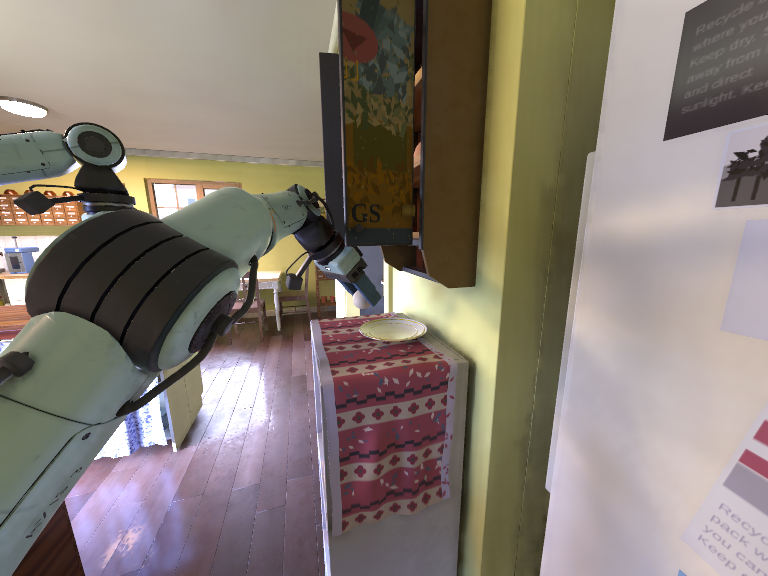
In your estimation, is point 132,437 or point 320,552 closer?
point 320,552

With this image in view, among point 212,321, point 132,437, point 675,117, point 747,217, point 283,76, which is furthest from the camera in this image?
point 283,76

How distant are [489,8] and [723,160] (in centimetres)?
39.8

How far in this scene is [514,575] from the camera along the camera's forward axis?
23.20 inches

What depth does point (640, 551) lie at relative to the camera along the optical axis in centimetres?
30.2

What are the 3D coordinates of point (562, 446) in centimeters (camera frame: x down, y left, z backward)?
(22.5, -25.3, -38.8)

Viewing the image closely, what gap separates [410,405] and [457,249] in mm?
289

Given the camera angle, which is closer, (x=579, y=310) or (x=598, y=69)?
(x=579, y=310)

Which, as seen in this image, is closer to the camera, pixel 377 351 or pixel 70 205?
pixel 377 351

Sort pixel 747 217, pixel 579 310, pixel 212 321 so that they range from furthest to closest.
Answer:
pixel 579 310 → pixel 747 217 → pixel 212 321

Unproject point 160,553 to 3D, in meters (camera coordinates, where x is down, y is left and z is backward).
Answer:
(1.151, 0.969, -1.186)

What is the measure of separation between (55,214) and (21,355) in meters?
5.32

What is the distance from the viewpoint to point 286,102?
2.46m

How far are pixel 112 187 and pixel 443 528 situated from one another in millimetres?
885

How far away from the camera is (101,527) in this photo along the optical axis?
4.243 feet

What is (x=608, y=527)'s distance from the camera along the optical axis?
0.33 m

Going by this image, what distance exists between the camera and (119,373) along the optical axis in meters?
0.16

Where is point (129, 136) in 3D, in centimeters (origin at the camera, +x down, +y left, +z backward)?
(-181.3, 304.6, -327.6)

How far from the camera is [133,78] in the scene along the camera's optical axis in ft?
6.79

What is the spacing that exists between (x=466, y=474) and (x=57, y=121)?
4717mm

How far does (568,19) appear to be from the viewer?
0.39 meters

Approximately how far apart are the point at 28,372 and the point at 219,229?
0.417 ft

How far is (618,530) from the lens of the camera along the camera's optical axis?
12.72 inches
